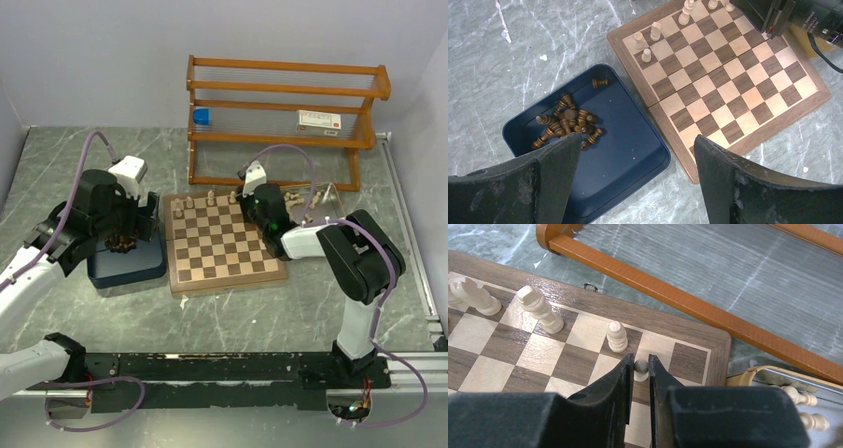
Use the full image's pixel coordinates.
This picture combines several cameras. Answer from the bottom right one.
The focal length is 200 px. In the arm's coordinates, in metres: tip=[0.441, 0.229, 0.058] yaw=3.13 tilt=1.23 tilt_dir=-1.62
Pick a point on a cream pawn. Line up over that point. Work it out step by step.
Cream pawn: at (641, 369)
Where the gripper would land: (640, 363)
Error right in the image ≈ 0.001 m
Error up in the image ≈ -0.005 m
Image right, in the arm's axes = (cos(yaw), sin(yaw)) = (cos(3.13), sin(3.13)) = (-1.000, 0.012)
Image up, in the arm's axes = (-sin(yaw), cos(yaw)) = (-0.012, -1.000)
Move = error right · image right + error up · image up = 0.001 · (-1.000, 0.012) + (-0.005) · (-0.012, -1.000) = (-0.001, 0.005) m
Target = tip + move = (0.441, 0.229) + (-0.001, 0.005) = (0.440, 0.234) m
Distance to move = √((-0.001)² + 0.005²) = 0.005 m
Lined up already (within 0.02 m)? 0.005 < 0.02, so yes
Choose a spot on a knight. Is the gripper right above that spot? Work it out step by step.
Knight: at (473, 296)
Where the gripper would land: (640, 363)
Error right in the image ≈ -0.128 m
Error up in the image ≈ 0.046 m
Image right, in the arm's axes = (cos(yaw), sin(yaw)) = (cos(3.13), sin(3.13)) = (-1.000, 0.012)
Image up, in the arm's axes = (-sin(yaw), cos(yaw)) = (-0.012, -1.000)
Move = error right · image right + error up · image up = -0.128 · (-1.000, 0.012) + 0.046 · (-0.012, -1.000) = (0.127, -0.048) m
Target = tip + move = (0.441, 0.229) + (0.127, -0.048) = (0.568, 0.181) m
Distance to move = √(0.127² + (-0.048)²) = 0.136 m
Lined up (within 0.02 m)? 0.136 ≥ 0.02, so no
